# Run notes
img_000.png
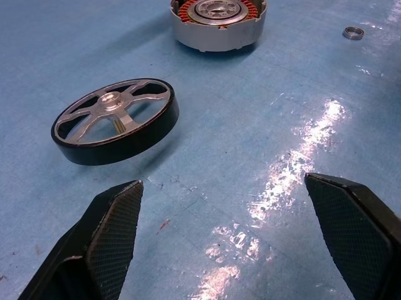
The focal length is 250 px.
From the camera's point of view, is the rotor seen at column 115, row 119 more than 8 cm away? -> Yep.
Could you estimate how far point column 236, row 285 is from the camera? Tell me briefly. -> I'd say 12.2 cm.
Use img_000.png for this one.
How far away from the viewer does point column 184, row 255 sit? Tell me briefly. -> Approximately 13.1 cm.
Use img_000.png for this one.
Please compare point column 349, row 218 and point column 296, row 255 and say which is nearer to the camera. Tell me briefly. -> Point column 349, row 218 is closest.
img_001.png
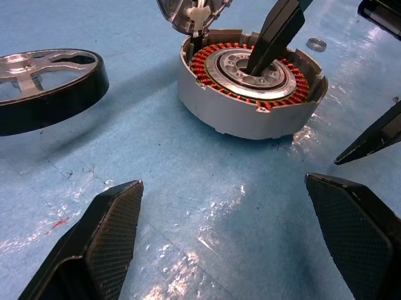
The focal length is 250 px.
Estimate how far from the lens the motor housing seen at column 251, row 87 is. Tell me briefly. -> Somewhere near 14.0 cm.
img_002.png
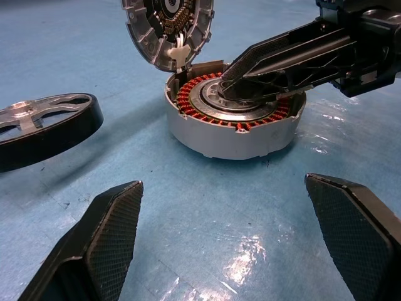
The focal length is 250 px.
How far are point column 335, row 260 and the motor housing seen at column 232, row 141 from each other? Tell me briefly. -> About 7.1 cm apart.
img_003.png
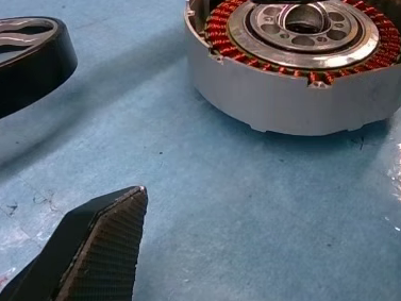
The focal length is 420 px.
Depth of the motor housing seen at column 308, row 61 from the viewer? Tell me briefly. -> Depth: 13.4 cm.
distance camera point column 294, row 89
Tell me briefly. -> 12.3 cm or so.
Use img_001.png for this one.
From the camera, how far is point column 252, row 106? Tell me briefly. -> Maybe 12.0 cm.
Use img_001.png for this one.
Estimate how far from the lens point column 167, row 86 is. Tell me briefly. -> 17.4 cm.
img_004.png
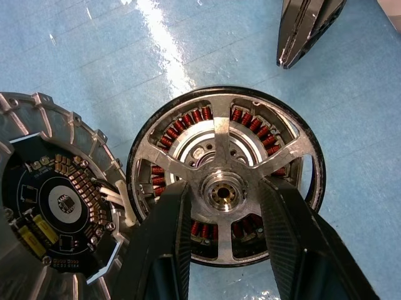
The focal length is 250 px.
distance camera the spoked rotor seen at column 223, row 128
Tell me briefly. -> I'd estimate 10.0 cm.
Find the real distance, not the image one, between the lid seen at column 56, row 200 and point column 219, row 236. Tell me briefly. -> Roughly 6.7 cm in a straight line.
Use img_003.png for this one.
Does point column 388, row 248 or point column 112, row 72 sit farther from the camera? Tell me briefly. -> That's point column 112, row 72.
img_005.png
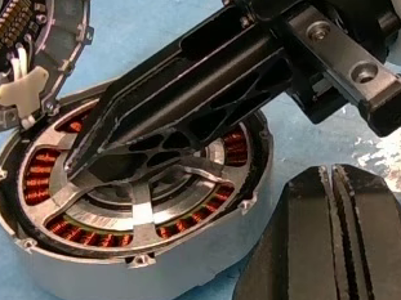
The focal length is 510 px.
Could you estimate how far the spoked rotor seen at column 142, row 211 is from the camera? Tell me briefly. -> About 16.0 cm.
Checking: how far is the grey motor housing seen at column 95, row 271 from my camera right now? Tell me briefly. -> Roughly 15.6 cm.
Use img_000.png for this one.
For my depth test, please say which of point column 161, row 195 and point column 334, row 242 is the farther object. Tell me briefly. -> Point column 161, row 195 is the farther one.
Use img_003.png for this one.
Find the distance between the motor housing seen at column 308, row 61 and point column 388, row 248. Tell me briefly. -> I get 6.4 cm.
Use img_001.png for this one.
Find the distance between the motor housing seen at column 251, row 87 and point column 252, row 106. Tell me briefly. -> My estimate is 2.5 cm.
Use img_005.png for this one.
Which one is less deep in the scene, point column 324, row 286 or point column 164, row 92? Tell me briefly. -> It's point column 324, row 286.
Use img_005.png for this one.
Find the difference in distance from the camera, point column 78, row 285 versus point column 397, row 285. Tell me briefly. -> Around 9.7 cm, I think.
